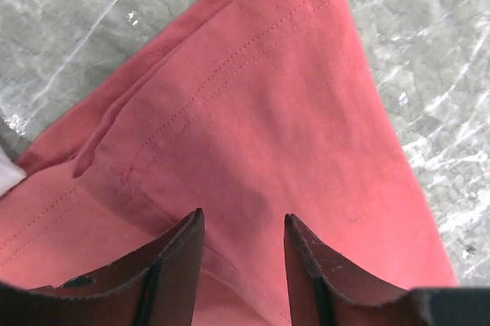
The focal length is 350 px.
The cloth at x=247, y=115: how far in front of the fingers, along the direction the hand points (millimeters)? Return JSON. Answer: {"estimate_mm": 39}
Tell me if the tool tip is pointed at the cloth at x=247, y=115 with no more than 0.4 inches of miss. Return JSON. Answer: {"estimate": false}
